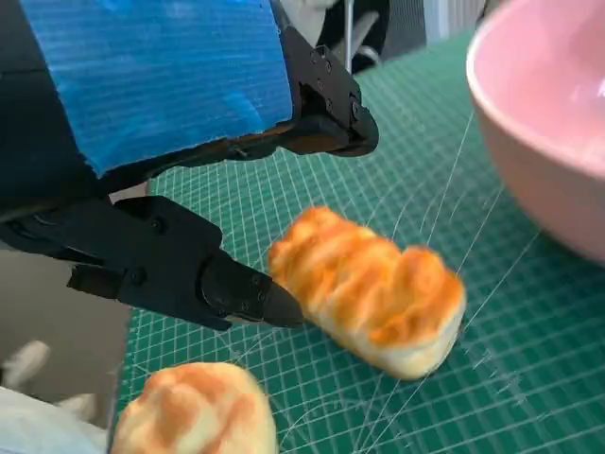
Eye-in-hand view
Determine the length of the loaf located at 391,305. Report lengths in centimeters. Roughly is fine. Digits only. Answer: 10
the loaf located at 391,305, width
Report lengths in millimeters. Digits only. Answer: 56
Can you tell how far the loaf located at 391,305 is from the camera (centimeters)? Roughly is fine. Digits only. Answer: 17
